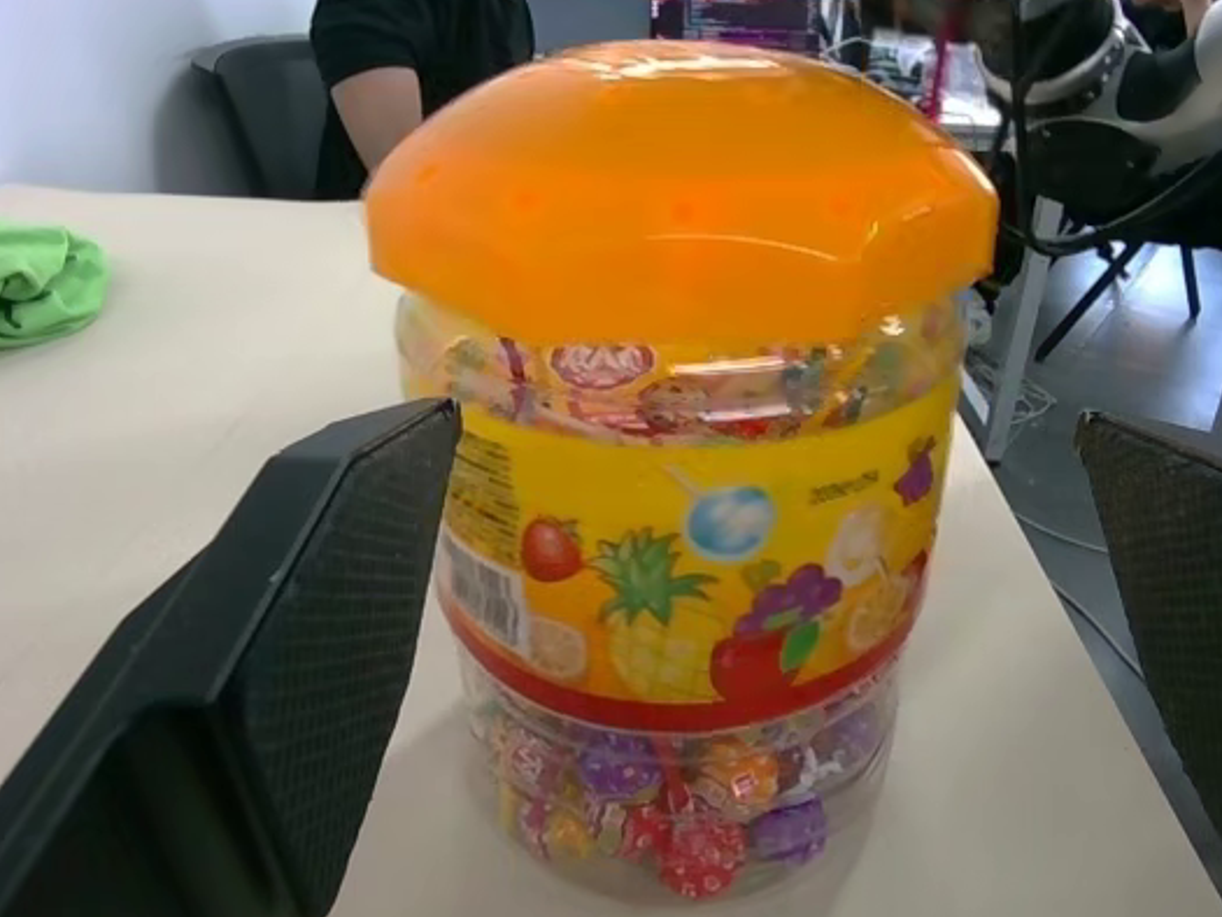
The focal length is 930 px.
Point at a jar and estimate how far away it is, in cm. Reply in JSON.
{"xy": [687, 468], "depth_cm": 16.5}
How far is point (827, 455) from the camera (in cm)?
17.0
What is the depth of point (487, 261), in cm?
15.9
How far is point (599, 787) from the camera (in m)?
0.21
